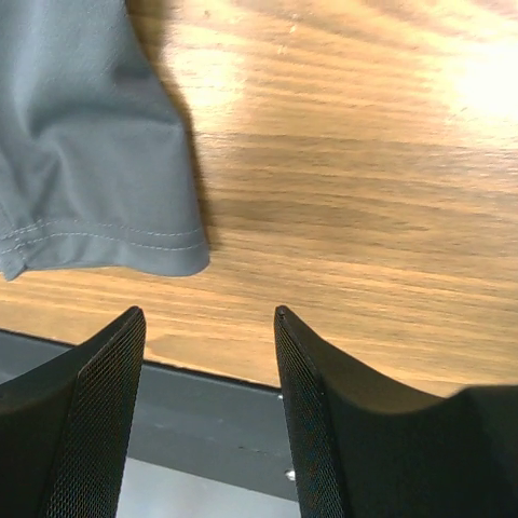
> How far ahead, along the approach direction, is the grey t-shirt at (32, 151) from the gripper fingers?
6.4 cm
> Compared with the jaws, is the grey t-shirt at (32, 151) on the left or the right?
left
